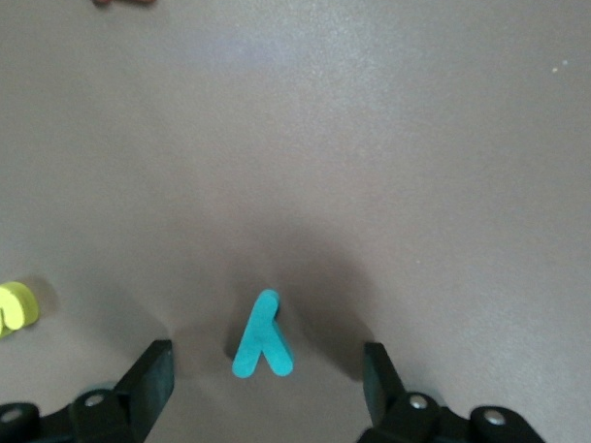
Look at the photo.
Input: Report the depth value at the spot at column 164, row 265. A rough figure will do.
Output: 15cm
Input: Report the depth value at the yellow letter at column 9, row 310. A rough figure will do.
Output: 14cm
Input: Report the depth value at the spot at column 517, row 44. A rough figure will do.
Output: 14cm
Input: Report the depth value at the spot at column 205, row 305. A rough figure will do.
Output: 15cm
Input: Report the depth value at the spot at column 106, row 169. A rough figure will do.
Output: 14cm
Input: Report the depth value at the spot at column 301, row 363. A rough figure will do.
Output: 15cm
